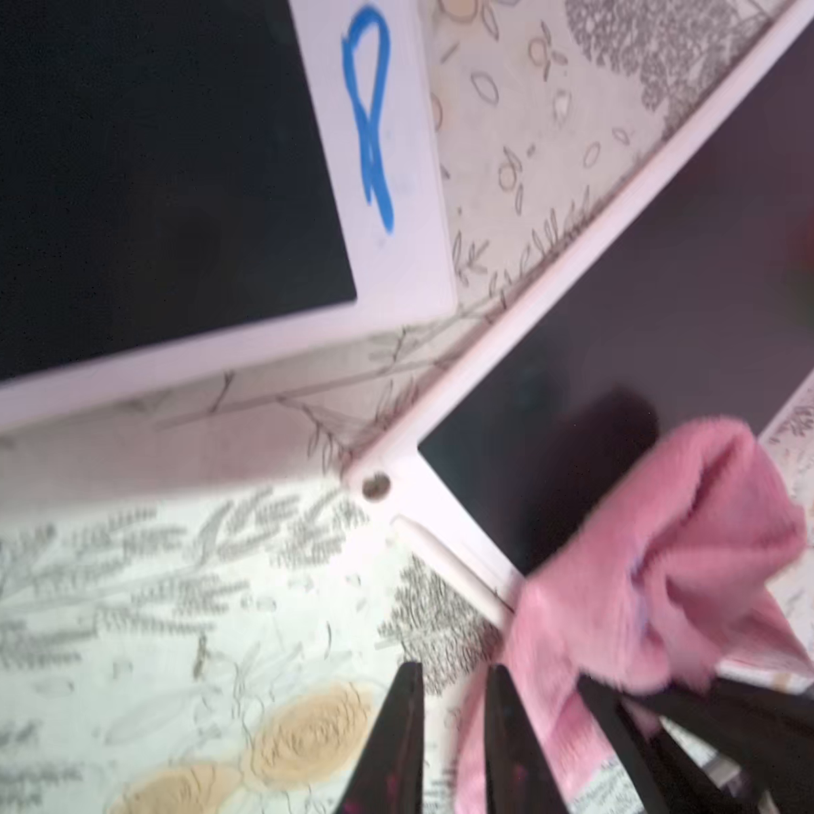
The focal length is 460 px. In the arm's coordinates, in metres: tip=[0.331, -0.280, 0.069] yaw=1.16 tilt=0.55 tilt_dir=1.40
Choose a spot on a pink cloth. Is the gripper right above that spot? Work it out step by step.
Pink cloth: at (662, 564)
Where the gripper would land: (379, 540)
Error right in the image ≈ 0.094 m
Error up in the image ≈ -0.023 m
Image right, in the arm's axes = (cos(yaw), sin(yaw)) = (cos(1.16), sin(1.16)) = (0.399, 0.917)
Image up, in the arm's axes = (-sin(yaw), cos(yaw)) = (-0.917, 0.399)
Move = error right * image right + error up * image up = 0.094 * (0.399, 0.917) + (-0.023) * (-0.917, 0.399) = (0.059, 0.077) m
New position = tip + move = (0.331, -0.280) + (0.059, 0.077) = (0.390, -0.203) m
Length of the move = sqrt(0.059^2 + 0.077^2) = 0.097 m
Lined up (within 0.02 m)? 0.097 >= 0.02, so no
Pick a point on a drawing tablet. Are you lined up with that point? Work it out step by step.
Drawing tablet: at (677, 283)
Where the gripper would land: (379, 540)
Error right in the image ≈ 0.115 m
Error up in the image ≈ 0.066 m
Image right, in the arm's axes = (cos(yaw), sin(yaw)) = (cos(1.16), sin(1.16)) = (0.399, 0.917)
Image up, in the arm's axes = (-sin(yaw), cos(yaw)) = (-0.917, 0.399)
Move = error right * image right + error up * image up = 0.115 * (0.399, 0.917) + 0.066 * (-0.917, 0.399) = (-0.015, 0.132) m
New position = tip + move = (0.331, -0.280) + (-0.015, 0.132) = (0.316, -0.148) m
Length of the move = sqrt((-0.015)^2 + 0.132^2) = 0.133 m
Lined up (within 0.02 m)? 0.133 >= 0.02, so no
